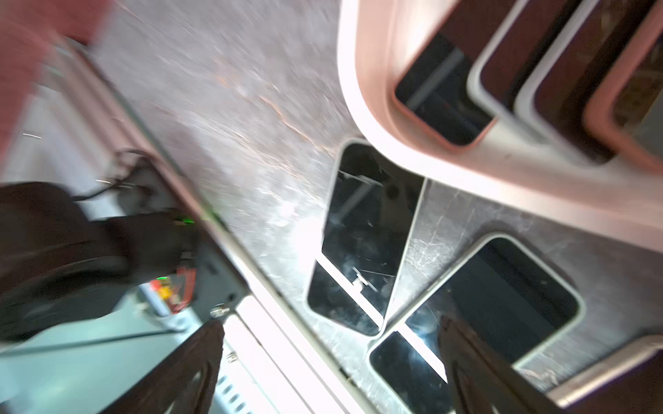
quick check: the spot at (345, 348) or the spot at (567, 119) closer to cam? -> the spot at (567, 119)
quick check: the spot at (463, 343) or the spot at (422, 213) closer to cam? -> the spot at (463, 343)
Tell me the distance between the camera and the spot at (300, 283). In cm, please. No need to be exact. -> about 23 cm
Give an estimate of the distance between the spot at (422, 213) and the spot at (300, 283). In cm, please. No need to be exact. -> about 13 cm
